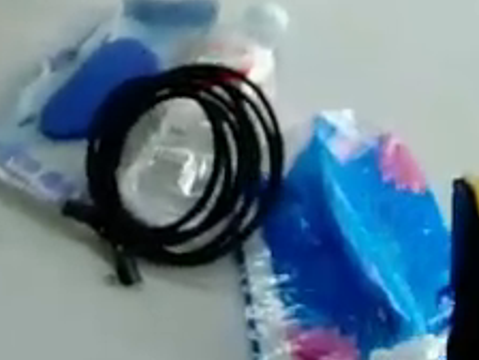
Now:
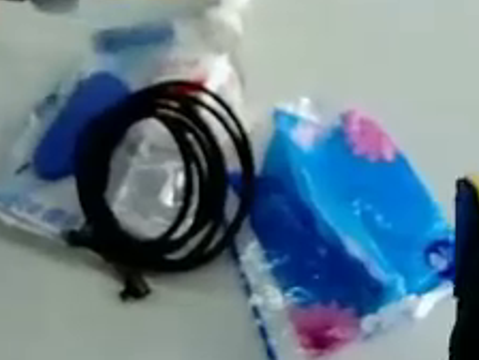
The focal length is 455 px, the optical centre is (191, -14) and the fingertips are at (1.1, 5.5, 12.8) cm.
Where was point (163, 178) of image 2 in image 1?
[181, 164]
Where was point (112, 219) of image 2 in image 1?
[117, 197]
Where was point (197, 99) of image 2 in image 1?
[239, 89]
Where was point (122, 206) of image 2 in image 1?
[131, 185]
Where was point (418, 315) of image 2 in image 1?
[428, 356]
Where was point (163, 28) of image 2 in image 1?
[206, 8]
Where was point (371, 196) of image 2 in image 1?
[397, 226]
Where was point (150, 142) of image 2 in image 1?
[172, 122]
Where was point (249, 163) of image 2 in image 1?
[278, 167]
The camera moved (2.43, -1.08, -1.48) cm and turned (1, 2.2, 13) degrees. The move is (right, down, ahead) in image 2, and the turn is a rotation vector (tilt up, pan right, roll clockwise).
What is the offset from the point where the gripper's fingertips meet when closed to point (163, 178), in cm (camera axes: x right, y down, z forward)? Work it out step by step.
Match in image 1: (181, 164)
Lens distortion: too large to triangulate
Depth by eye ~ 23.4 cm
Right of the camera ~ -1.5 cm
Down from the camera ~ 10.5 cm
Offset = (right, down, depth) - fingertips = (-1.5, 10.5, 23.4) - (1.1, 5.5, 12.8) = (-2.6, 5.0, 10.6) cm
Would the fingertips close on that exact spot? no
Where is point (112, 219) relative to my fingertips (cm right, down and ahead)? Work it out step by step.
Match in image 1: (117, 197)
Lens distortion: too large to triangulate
Depth by eye ~ 23.3 cm
Right of the camera ~ -4.5 cm
Down from the camera ~ 13.3 cm
Offset = (right, down, depth) - fingertips = (-4.5, 13.3, 23.3) - (1.1, 5.5, 12.8) = (-5.6, 7.8, 10.5) cm
Would the fingertips close on that exact spot? no
